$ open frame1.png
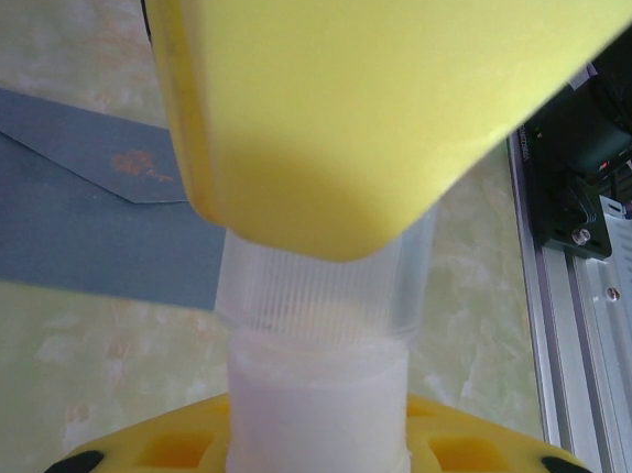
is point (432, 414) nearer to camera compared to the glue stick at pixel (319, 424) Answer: no
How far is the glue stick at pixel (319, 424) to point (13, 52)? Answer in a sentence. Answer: From the glue stick at pixel (319, 424) to point (13, 52) it is 30.7 cm.
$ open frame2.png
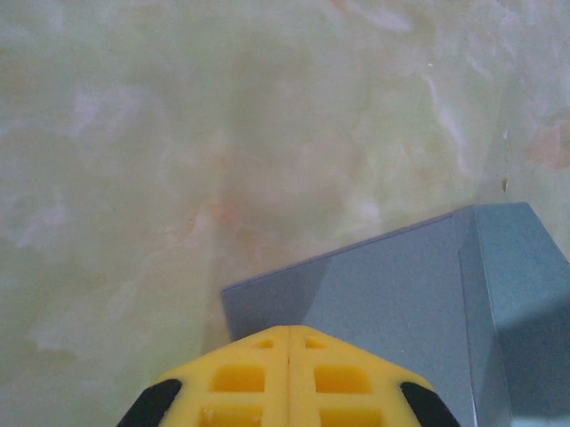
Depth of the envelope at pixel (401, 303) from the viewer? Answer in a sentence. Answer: The camera's distance to the envelope at pixel (401, 303) comes out to 11.9 cm.
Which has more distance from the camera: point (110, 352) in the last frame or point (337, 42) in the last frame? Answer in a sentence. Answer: Ranking point (337, 42) in the last frame and point (110, 352) in the last frame by depth, the farther comes out as point (337, 42) in the last frame.
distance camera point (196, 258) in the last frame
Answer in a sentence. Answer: The camera is separated from point (196, 258) in the last frame by 8.6 cm.
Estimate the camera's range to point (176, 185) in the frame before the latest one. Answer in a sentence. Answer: By my estimate, point (176, 185) in the frame before the latest one is 25.1 cm from the camera.
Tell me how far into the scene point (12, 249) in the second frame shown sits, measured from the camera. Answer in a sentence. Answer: Looking through the camera, point (12, 249) in the second frame shown is about 6.8 cm away.
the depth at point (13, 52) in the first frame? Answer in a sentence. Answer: The distance from the camera to point (13, 52) in the first frame is 25.8 cm.
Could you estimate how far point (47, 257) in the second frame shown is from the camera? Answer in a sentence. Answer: Point (47, 257) in the second frame shown is at a depth of 7.1 cm.
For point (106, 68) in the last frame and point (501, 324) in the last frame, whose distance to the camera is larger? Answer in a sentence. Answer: Comparing point (106, 68) in the last frame with point (501, 324) in the last frame, the object at greater depth is point (501, 324) in the last frame.
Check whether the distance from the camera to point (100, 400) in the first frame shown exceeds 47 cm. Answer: no
